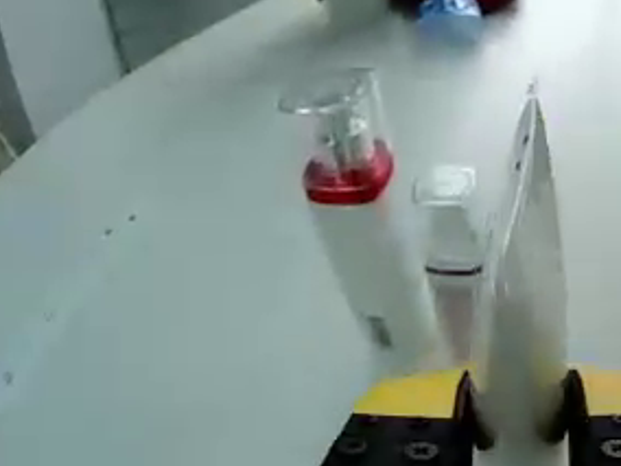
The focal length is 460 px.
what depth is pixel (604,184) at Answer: 32.3cm
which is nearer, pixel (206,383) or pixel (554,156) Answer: Pixel (206,383)
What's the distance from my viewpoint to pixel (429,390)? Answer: 10.4cm
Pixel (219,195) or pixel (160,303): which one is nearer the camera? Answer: Pixel (160,303)
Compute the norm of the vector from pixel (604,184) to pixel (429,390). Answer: 31.5cm
